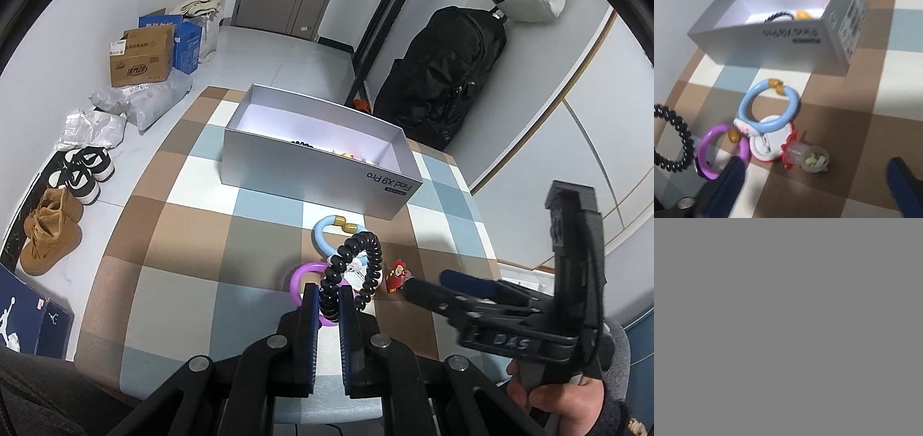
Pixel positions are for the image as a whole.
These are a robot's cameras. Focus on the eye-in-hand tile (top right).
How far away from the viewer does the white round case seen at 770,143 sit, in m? 0.167 meters
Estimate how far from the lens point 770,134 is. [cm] 17.1 centimeters
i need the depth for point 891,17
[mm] 176 millimeters
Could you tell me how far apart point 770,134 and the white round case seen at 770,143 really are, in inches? 0.3 inches
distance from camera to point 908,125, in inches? 4.9 inches
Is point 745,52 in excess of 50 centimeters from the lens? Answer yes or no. no
